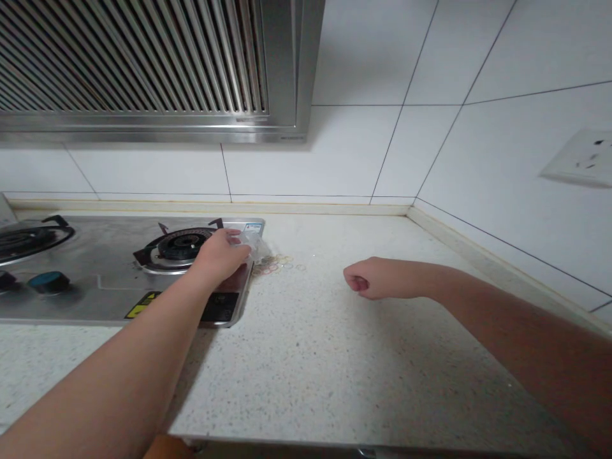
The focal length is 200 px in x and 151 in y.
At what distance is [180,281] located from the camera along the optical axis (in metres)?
0.232

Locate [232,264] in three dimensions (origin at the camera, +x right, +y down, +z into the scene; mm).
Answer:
(-107, 67, 278)

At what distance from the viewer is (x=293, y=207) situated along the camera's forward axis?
672 mm

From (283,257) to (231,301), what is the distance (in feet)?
0.534

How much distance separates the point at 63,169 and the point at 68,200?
0.154 meters

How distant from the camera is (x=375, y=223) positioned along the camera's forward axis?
0.631 meters

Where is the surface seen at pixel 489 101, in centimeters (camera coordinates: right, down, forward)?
(40.6, -38.1, 49.1)

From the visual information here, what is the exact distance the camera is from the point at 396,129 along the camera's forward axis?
0.525 meters

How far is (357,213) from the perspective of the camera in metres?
0.693

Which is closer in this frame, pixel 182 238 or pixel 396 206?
pixel 182 238

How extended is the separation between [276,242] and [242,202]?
0.268m

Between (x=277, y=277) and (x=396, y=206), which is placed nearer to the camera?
(x=277, y=277)

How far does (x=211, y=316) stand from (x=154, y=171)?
1.913 ft

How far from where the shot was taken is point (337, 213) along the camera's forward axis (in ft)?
2.265

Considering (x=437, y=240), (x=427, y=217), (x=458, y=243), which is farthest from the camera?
(x=427, y=217)

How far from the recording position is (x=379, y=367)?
0.828ft

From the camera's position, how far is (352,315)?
31.4 cm

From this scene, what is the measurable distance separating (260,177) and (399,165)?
403 mm

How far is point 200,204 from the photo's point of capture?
0.631 m

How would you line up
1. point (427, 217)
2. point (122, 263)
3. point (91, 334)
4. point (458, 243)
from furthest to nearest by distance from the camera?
point (427, 217) → point (458, 243) → point (122, 263) → point (91, 334)

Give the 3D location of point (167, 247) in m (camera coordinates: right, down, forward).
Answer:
(-0.303, 0.053, 0.401)

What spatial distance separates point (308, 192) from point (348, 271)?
394mm

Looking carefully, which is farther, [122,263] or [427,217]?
[427,217]
